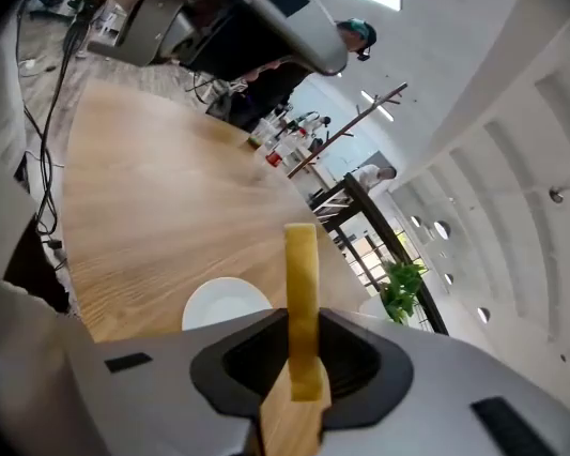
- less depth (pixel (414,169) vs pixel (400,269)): pixel (400,269)
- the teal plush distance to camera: teal plush not found
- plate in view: yes
